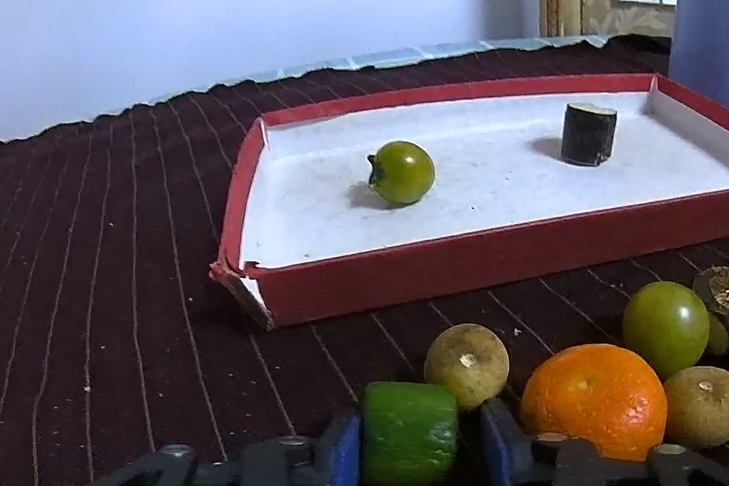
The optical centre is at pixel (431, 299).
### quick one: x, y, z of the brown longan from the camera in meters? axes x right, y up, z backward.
(0.014, -0.024, -0.162)

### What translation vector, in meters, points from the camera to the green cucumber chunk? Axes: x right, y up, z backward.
(-0.003, -0.038, -0.132)

